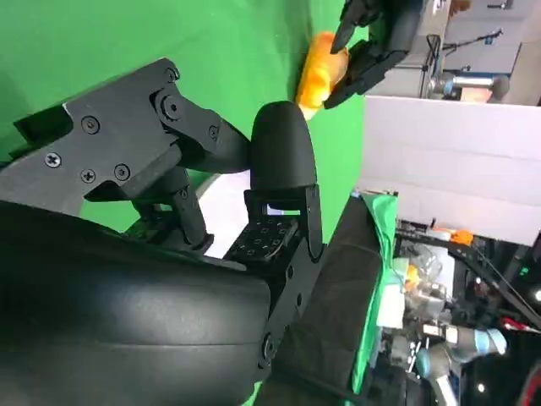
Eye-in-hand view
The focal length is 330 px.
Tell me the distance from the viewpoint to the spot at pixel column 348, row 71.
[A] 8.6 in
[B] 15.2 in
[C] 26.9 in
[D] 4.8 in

[B]

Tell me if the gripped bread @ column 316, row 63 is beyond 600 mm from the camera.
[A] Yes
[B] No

[B]

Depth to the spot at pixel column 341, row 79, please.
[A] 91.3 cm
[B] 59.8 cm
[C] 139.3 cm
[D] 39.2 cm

[D]

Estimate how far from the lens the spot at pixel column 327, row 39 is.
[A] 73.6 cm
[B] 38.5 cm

[B]

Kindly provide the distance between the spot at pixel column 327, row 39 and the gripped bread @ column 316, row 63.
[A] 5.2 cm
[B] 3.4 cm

[B]

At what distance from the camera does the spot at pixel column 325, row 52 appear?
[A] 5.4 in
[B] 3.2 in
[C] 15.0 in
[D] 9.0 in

[C]

